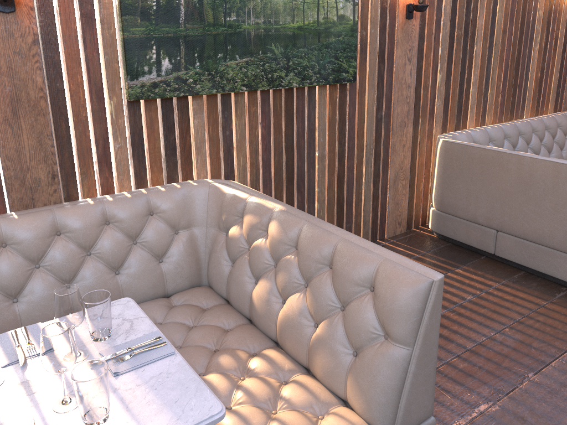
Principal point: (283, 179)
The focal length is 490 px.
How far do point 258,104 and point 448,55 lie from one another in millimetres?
1906

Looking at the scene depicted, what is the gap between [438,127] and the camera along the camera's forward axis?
4.29 meters

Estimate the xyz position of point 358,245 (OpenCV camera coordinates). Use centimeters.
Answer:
(30, 27, 198)

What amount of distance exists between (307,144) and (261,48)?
2.60 ft

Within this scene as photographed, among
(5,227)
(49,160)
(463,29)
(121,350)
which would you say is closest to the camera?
(121,350)

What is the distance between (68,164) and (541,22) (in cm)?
459

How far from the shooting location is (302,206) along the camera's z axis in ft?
11.8

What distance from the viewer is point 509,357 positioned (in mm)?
2633

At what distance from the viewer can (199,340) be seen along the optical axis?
2.29 meters

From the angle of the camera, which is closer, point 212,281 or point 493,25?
point 212,281

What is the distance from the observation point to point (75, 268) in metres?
2.44

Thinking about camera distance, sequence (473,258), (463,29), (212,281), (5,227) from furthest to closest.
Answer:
1. (463,29)
2. (473,258)
3. (212,281)
4. (5,227)

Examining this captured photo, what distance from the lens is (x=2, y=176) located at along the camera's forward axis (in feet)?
8.09

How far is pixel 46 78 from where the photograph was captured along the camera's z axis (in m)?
2.43

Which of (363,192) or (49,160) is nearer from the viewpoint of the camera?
(49,160)

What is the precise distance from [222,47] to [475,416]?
2308mm

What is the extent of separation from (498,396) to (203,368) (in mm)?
1410

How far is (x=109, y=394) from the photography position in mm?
1424

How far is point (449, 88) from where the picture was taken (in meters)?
4.26

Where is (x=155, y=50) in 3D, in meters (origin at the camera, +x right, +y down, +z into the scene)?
(-0.69, -0.70, 2.64)

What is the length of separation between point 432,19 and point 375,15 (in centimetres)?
64

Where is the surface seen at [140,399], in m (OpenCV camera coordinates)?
(-0.41, 0.63, 1.40)
